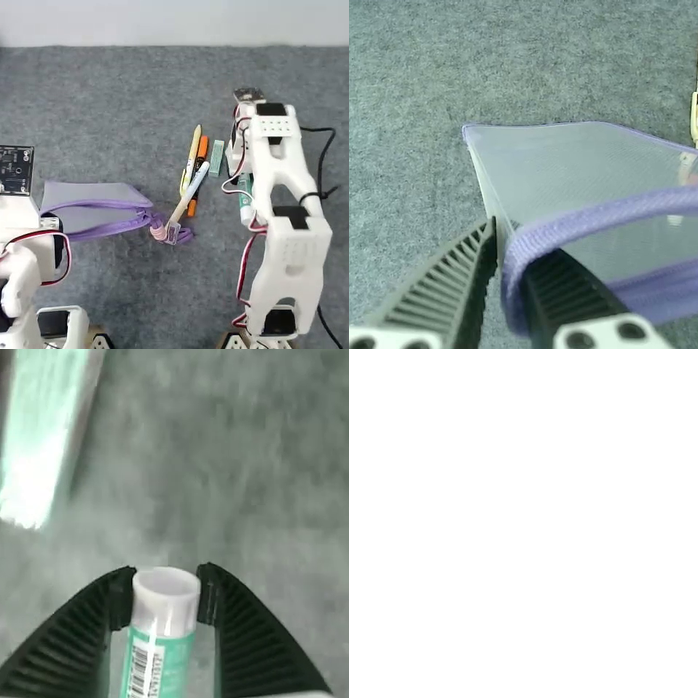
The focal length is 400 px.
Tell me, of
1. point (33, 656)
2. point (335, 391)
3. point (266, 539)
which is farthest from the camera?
point (266, 539)

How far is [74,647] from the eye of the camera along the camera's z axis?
0.093m

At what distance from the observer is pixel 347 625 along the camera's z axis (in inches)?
6.15

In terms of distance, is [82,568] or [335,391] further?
[82,568]

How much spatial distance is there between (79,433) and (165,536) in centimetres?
4.5

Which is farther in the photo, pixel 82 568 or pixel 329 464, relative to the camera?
pixel 82 568

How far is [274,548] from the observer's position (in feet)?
0.466

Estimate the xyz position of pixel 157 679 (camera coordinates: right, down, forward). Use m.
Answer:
(-0.005, 0.045, 0.118)

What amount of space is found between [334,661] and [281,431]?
0.101 metres

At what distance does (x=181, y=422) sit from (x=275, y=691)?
0.262 ft

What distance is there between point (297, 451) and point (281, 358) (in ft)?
0.094

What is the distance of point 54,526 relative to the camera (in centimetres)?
14.2

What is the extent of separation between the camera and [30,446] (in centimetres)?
12.9

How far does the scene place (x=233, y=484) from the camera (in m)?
0.132

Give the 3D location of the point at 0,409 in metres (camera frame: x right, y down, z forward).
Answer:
(-0.054, -0.035, 0.126)

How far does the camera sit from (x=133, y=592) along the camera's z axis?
118mm

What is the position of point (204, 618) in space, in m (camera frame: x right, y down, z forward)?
(0.009, 0.028, 0.117)

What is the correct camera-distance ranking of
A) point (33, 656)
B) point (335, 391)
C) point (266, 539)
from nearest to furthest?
point (33, 656) < point (335, 391) < point (266, 539)

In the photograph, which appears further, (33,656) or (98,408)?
(98,408)

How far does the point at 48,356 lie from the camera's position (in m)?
0.116

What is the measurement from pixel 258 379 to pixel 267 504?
1.61 inches

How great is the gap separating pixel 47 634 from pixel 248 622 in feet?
0.159

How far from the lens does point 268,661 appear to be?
8.8 centimetres
